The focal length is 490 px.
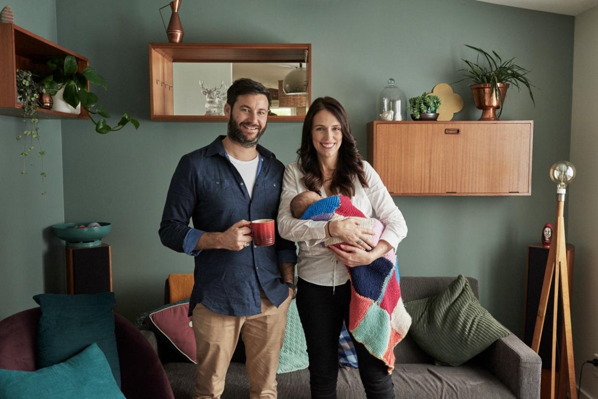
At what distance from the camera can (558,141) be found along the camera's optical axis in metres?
3.24

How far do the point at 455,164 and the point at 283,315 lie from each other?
1614mm

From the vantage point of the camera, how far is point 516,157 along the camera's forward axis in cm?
299

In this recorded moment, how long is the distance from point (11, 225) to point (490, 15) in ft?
10.4

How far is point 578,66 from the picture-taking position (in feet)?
10.3

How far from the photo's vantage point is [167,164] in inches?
128

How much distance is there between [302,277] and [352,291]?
0.69ft

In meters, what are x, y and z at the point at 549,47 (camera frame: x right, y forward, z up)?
(1.64, 3.20, 0.99)

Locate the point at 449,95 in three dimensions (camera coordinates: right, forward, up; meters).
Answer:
(0.98, 3.19, 0.68)

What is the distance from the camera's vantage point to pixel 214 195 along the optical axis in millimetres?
1859

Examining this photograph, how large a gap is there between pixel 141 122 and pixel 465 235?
7.54ft

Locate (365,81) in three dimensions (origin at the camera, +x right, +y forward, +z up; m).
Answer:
(0.43, 3.21, 0.77)

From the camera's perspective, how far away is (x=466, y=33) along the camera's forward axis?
321cm

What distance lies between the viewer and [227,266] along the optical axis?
1.85 m

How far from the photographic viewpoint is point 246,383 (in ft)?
7.70

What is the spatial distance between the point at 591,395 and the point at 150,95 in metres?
3.26

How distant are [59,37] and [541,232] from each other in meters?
3.37

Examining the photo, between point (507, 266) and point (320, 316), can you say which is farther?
point (507, 266)

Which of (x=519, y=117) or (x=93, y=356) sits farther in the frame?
(x=519, y=117)

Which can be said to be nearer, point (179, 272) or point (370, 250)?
point (370, 250)

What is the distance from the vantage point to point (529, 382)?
2275mm
